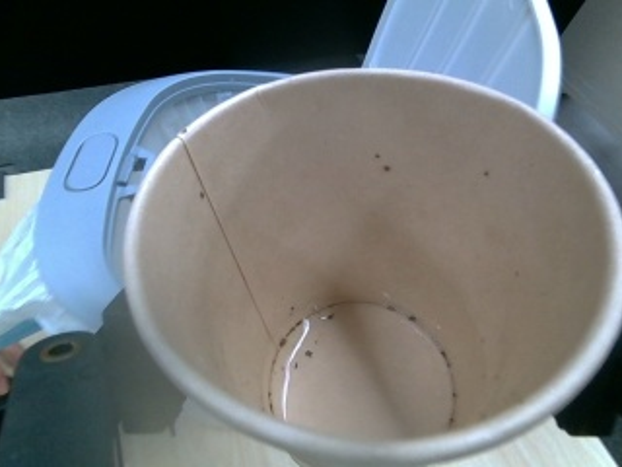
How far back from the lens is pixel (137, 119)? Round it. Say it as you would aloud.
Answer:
Twenty-four centimetres.
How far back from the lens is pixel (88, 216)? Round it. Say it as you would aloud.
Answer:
Twenty centimetres.
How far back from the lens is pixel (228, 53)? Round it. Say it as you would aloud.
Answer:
One hundred thirty-nine centimetres.
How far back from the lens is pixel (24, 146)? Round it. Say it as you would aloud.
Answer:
One hundred thirty-eight centimetres.
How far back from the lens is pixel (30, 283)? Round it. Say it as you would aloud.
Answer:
Nineteen centimetres.
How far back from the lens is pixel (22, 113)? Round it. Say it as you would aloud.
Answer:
One hundred forty-six centimetres.
